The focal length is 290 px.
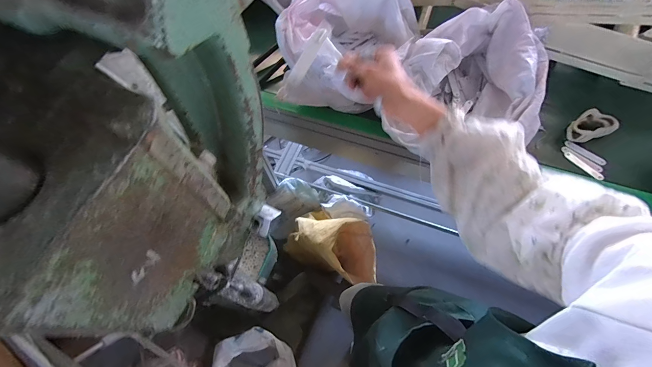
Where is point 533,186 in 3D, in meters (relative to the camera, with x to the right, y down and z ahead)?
(0.235, 0.003, 0.330)

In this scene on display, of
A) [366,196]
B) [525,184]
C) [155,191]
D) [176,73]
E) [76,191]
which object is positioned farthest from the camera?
[366,196]

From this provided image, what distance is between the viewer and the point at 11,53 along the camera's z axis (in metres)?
0.158

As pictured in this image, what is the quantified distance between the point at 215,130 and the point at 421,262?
4.499 ft

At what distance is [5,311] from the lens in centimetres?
10.2

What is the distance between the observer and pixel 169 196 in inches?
6.09

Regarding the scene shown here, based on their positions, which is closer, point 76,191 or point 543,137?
point 76,191

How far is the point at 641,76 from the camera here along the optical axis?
2.378 ft

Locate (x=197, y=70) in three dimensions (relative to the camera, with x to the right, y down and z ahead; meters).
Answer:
(-0.081, -0.071, 0.185)

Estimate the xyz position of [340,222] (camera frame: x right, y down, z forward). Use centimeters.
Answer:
(5.4, 14.9, 111.2)

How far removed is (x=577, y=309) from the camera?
193 mm

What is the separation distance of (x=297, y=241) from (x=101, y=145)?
115.7 centimetres

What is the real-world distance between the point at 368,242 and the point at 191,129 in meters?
1.060

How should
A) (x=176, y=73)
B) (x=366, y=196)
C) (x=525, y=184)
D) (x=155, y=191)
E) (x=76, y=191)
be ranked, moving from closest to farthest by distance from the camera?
(x=76, y=191)
(x=155, y=191)
(x=176, y=73)
(x=525, y=184)
(x=366, y=196)

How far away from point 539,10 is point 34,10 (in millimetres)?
923

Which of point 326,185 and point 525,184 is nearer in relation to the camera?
point 525,184

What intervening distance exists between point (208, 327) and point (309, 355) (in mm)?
438

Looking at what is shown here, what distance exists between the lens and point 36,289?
0.108 meters

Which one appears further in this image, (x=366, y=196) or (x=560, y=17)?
(x=366, y=196)

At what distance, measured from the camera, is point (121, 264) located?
0.141m

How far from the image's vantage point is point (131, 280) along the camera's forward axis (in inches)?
5.94

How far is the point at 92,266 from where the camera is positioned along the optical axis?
127mm

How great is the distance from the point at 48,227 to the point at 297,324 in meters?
1.263
